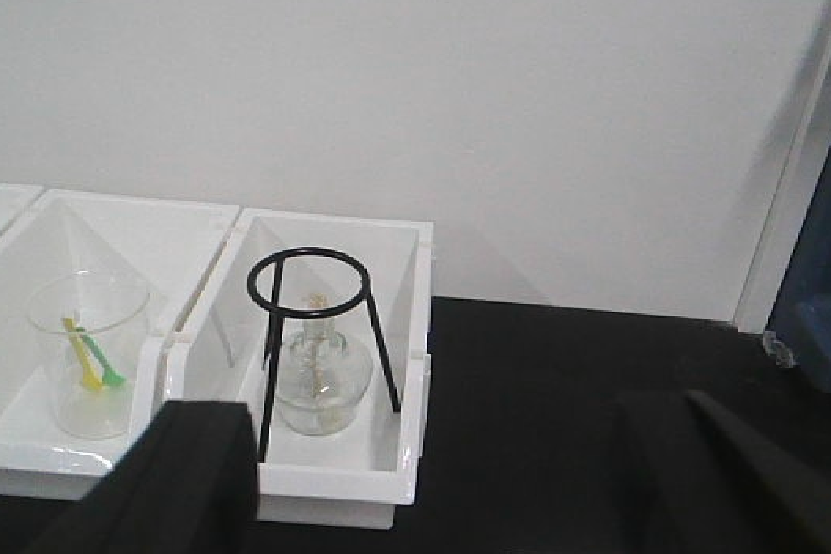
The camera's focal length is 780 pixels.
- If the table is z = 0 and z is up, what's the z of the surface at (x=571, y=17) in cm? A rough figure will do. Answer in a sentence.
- The surface at (x=571, y=17) is 27 cm above the table.
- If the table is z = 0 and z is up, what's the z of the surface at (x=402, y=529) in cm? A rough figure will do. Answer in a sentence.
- The surface at (x=402, y=529) is 0 cm above the table.
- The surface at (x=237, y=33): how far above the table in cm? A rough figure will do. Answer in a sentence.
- The surface at (x=237, y=33) is 23 cm above the table.
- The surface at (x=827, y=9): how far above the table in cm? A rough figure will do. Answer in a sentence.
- The surface at (x=827, y=9) is 29 cm above the table.
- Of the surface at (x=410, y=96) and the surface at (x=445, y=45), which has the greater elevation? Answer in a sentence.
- The one that's higher is the surface at (x=445, y=45).
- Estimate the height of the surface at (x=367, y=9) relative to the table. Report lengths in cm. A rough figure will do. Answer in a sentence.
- The surface at (x=367, y=9) is 26 cm above the table.
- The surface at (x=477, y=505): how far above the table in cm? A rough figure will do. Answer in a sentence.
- Measured up from the table, the surface at (x=477, y=505) is at 0 cm.
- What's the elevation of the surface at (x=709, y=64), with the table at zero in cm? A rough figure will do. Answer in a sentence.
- The surface at (x=709, y=64) is 24 cm above the table.
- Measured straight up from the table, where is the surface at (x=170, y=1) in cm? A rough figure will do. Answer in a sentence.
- The surface at (x=170, y=1) is 25 cm above the table.
